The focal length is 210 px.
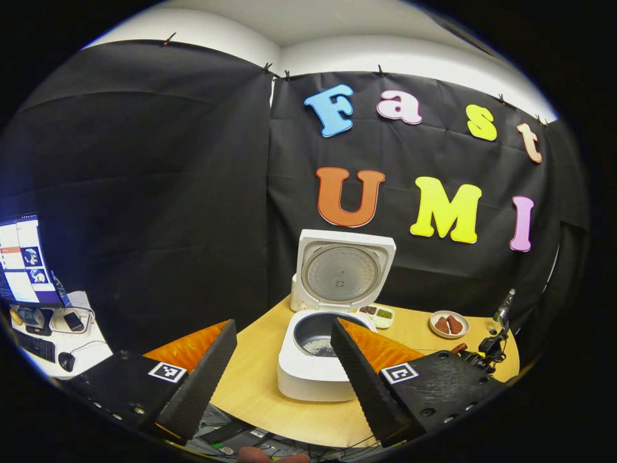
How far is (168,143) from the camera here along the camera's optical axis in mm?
524

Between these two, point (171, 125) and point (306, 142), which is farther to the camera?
point (306, 142)

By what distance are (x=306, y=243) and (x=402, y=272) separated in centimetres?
57.6

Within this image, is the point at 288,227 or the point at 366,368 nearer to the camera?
the point at 366,368

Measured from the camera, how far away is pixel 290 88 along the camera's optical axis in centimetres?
84.9

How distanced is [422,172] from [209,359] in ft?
3.01

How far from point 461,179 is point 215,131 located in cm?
103.6

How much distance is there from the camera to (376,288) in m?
0.45

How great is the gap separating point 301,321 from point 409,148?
831 mm

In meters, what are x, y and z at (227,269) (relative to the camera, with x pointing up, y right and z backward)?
(-0.186, -0.343, -0.814)

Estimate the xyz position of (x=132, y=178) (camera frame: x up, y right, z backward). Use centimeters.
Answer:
(19.9, -55.5, -45.2)

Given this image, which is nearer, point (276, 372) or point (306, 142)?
point (276, 372)

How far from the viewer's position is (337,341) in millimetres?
127

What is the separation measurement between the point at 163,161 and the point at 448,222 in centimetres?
111.6

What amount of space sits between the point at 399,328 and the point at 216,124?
1083mm

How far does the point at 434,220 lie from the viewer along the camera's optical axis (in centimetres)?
73.7

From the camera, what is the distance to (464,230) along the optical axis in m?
0.69

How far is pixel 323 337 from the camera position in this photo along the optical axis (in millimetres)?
464

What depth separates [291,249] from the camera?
96.5 cm

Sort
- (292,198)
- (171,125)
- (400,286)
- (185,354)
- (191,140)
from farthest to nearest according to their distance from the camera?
(292,198) > (400,286) > (191,140) > (171,125) > (185,354)

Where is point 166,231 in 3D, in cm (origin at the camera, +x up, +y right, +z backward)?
(0.1, -48.8, -58.8)

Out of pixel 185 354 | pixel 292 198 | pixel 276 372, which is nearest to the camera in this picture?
pixel 185 354

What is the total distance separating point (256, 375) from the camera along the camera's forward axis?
34.2 cm
